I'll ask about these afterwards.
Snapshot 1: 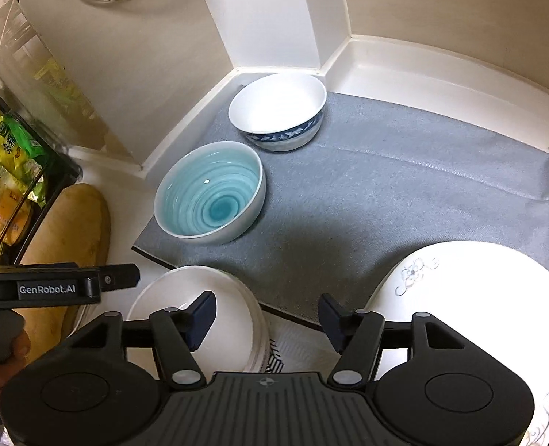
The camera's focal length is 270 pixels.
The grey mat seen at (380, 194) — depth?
10.7 inches
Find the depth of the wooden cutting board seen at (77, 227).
14.2 inches
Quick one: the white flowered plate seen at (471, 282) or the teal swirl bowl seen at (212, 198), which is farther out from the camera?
the teal swirl bowl
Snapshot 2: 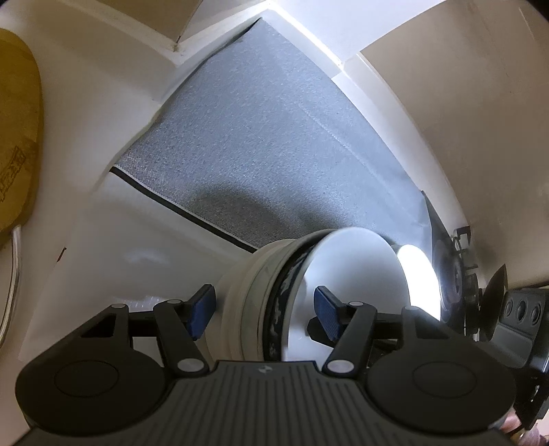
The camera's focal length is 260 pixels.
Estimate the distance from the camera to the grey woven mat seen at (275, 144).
11.3 inches
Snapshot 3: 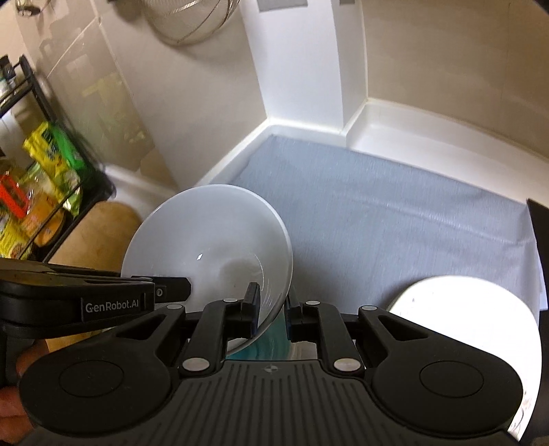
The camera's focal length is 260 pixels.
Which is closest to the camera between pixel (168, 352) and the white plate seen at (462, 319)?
pixel (168, 352)
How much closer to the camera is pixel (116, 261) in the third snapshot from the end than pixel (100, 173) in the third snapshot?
5.9 inches
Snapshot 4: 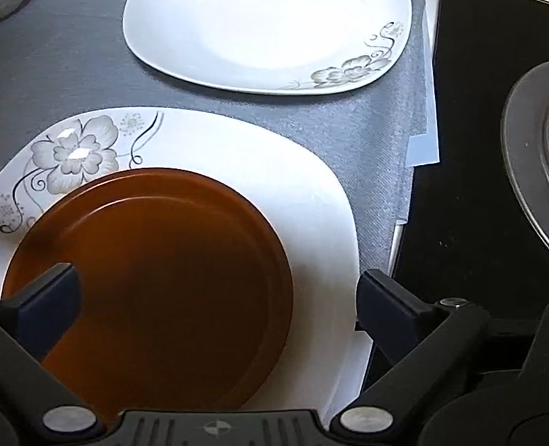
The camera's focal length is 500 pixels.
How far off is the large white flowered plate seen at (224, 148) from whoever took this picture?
10.6 inches
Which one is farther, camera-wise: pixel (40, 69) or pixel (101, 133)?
pixel (40, 69)
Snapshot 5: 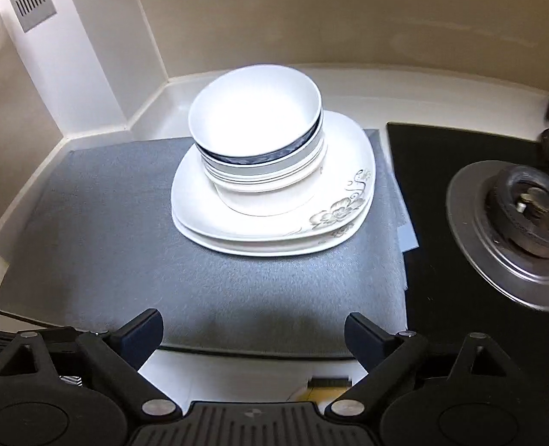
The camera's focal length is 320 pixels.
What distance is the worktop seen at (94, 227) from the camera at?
15.0 inches
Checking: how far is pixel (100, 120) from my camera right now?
17.8 inches
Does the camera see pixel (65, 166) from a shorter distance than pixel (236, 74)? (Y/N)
N
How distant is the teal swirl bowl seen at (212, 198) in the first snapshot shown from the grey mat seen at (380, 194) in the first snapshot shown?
7.5 inches
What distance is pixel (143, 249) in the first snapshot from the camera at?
12.3 inches
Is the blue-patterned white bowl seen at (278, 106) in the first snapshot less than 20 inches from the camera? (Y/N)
Y
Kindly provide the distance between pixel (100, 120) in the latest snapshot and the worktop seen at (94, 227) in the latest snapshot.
7.6 inches
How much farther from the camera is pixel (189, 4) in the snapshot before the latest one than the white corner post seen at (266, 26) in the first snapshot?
2.9 inches
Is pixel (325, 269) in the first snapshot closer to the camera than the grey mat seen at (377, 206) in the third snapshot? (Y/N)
Y
